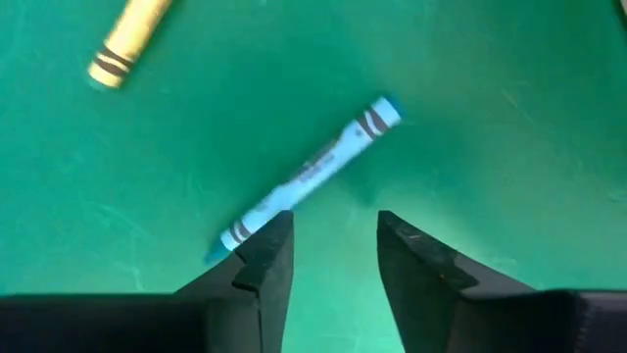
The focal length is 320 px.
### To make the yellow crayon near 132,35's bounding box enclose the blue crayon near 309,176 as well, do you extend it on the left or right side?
right

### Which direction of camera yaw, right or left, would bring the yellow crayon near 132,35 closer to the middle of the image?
left

